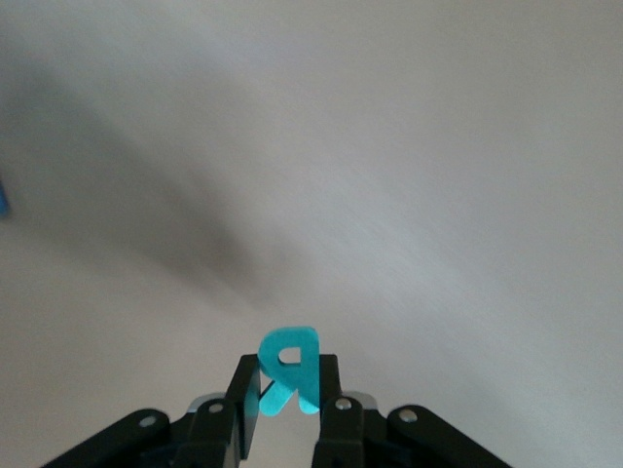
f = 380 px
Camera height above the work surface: 23 cm
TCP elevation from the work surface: 8 cm
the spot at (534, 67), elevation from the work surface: 0 cm
